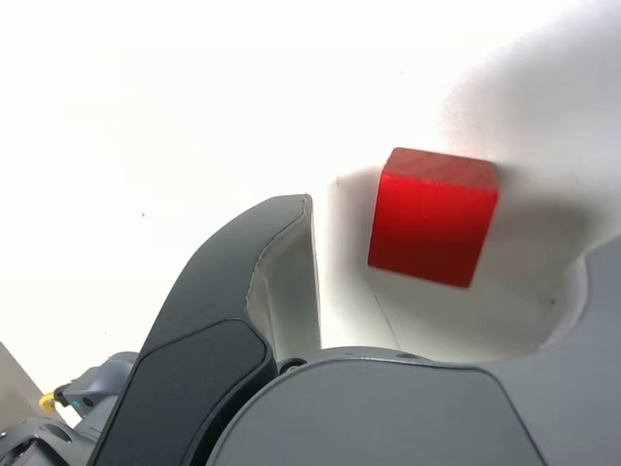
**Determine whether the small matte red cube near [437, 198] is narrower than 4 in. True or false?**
true

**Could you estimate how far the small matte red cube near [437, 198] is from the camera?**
about 5.1 in

